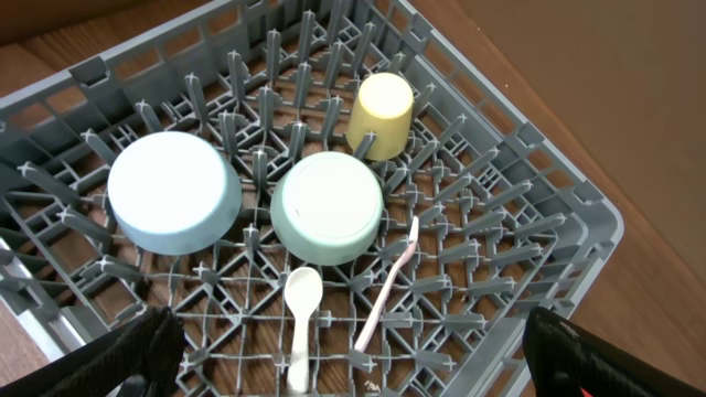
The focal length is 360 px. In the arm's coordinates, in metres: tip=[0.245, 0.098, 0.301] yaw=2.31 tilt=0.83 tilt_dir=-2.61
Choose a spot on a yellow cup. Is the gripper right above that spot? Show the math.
Yellow cup: pixel (382, 110)
Going straight down, the gripper lands at: (287, 329)
Offset right in the picture ≈ 0.074 m
Offset up in the picture ≈ 0.212 m
Picture right, in the arm's axes = (cos(yaw), sin(yaw)) = (cos(2.31), sin(2.31)) = (-0.674, 0.739)
Picture up, in the arm's axes = (-sin(yaw), cos(yaw)) = (-0.739, -0.674)
Move = offset right × picture right + offset up × picture up = 0.074 × (-0.674, 0.739) + 0.212 × (-0.739, -0.674) = (-0.207, -0.088) m
Goal = tip + move = (0.245, 0.098) + (-0.207, -0.088) = (0.038, 0.010) m
Distance to move = √((-0.207)² + (-0.088)²) = 0.225 m
Lined up (within 0.02 m)? 0.225 ≥ 0.02, so no
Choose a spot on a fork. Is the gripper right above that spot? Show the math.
Fork: pixel (382, 300)
Going straight down, the gripper lands at: (287, 329)
Offset right in the picture ≈ 0.095 m
Offset up in the picture ≈ 0.030 m
Picture right, in the arm's axes = (cos(yaw), sin(yaw)) = (cos(2.31), sin(2.31)) = (-0.674, 0.739)
Picture up, in the arm's axes = (-sin(yaw), cos(yaw)) = (-0.739, -0.674)
Move = offset right × picture right + offset up × picture up = 0.095 × (-0.674, 0.739) + 0.030 × (-0.739, -0.674) = (-0.086, 0.050) m
Goal = tip + move = (0.245, 0.098) + (-0.086, 0.050) = (0.159, 0.148) m
Distance to move = √((-0.086)² + 0.050²) = 0.099 m
Lined up (within 0.02 m)? 0.099 ≥ 0.02, so no
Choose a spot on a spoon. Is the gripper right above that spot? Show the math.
Spoon: pixel (302, 320)
Going straight down, the gripper lands at: (287, 329)
Offset right in the picture ≈ 0.013 m
Offset up in the picture ≈ 0.008 m
Picture right, in the arm's axes = (cos(yaw), sin(yaw)) = (cos(2.31), sin(2.31)) = (-0.674, 0.739)
Picture up, in the arm's axes = (-sin(yaw), cos(yaw)) = (-0.739, -0.674)
Move = offset right × picture right + offset up × picture up = 0.013 × (-0.674, 0.739) + 0.008 × (-0.739, -0.674) = (-0.015, 0.004) m
Goal = tip + move = (0.245, 0.098) + (-0.015, 0.004) = (0.230, 0.102) m
Distance to move = √((-0.015)² + 0.004²) = 0.016 m
Lined up (within 0.02 m)? 0.016 < 0.02, so yes
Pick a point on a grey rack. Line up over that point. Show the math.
Grey rack: pixel (552, 165)
Going straight down, the gripper lands at: (287, 329)
Offset right in the picture ≈ 0.296 m
Offset up in the picture ≈ 0.188 m
Picture right, in the arm's axes = (cos(yaw), sin(yaw)) = (cos(2.31), sin(2.31)) = (-0.674, 0.739)
Picture up, in the arm's axes = (-sin(yaw), cos(yaw)) = (-0.739, -0.674)
Move = offset right × picture right + offset up × picture up = 0.296 × (-0.674, 0.739) + 0.188 × (-0.739, -0.674) = (-0.338, 0.092) m
Goal = tip + move = (0.245, 0.098) + (-0.338, 0.092) = (-0.093, 0.190) m
Distance to move = √((-0.338)² + 0.092²) = 0.350 m
Lined up before the move (within 0.02 m)? 0.350 ≥ 0.02, so no
